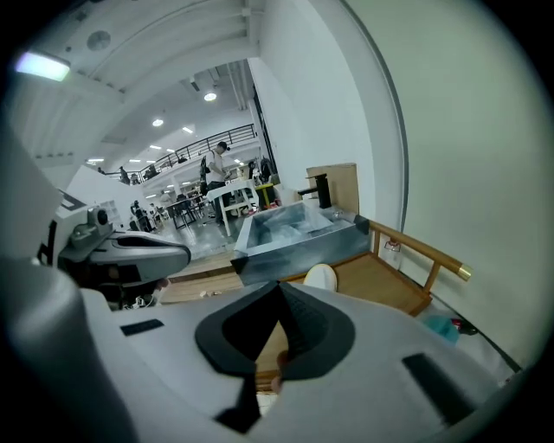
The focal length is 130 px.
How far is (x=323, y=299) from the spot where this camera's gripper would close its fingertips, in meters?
0.051

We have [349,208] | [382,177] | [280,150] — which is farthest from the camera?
[280,150]

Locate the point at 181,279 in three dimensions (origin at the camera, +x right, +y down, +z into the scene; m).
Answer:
(-1.293, 0.855, 1.394)

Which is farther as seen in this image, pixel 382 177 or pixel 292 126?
pixel 292 126

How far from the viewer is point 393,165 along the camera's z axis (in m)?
0.369

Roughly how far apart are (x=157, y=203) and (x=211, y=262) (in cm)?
541.4

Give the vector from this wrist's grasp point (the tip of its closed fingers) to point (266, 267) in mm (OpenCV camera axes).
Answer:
(-34, 126, 323)

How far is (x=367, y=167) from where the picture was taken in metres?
0.396

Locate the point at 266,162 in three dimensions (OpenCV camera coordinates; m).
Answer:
(-0.458, -2.087, 4.781)

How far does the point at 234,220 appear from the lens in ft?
9.233

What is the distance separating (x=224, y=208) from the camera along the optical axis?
1848mm

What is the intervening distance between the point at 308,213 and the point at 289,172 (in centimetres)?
112.2

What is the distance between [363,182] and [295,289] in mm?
506

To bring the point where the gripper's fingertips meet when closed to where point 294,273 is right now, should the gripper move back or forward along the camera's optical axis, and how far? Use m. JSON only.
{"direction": "forward", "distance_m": 0.347}

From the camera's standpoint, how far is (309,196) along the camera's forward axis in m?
1.211

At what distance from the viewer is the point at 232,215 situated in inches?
122.57

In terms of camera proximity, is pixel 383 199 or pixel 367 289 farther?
pixel 383 199

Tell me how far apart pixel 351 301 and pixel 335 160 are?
26.45 inches

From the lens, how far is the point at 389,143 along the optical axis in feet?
1.123

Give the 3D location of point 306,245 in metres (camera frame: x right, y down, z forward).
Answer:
(0.096, 0.098, 0.421)

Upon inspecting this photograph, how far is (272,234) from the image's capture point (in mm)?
814

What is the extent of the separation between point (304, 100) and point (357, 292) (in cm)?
104.2

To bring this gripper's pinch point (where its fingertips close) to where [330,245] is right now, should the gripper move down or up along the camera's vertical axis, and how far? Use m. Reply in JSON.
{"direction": "down", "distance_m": 0.050}

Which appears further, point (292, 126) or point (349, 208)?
point (292, 126)

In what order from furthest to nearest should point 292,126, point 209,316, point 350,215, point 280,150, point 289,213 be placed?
point 280,150, point 292,126, point 289,213, point 350,215, point 209,316

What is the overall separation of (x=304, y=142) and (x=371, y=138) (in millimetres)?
670

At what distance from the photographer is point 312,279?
0.402m
